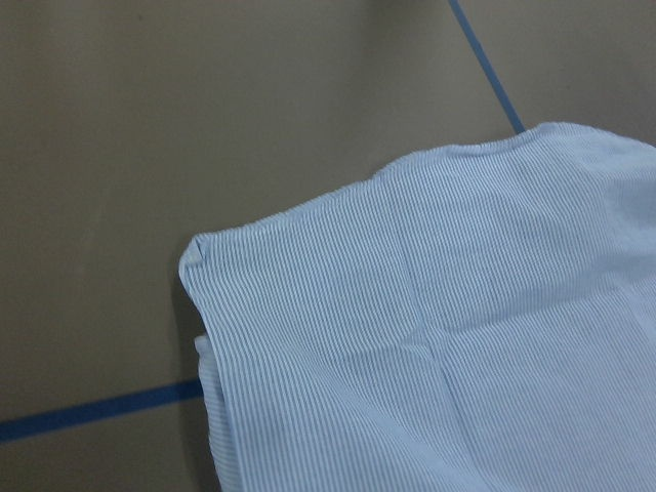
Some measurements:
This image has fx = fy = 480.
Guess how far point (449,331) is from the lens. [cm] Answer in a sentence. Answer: From the viewpoint of this photo, point (449,331) is 28.7 cm away.
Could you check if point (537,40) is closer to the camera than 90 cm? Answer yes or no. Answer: Yes.
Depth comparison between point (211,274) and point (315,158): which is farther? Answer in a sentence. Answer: As for point (211,274) and point (315,158), the farther away is point (315,158).
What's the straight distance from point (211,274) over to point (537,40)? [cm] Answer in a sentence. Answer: Going straight from point (211,274) to point (537,40) covers 37.5 cm.
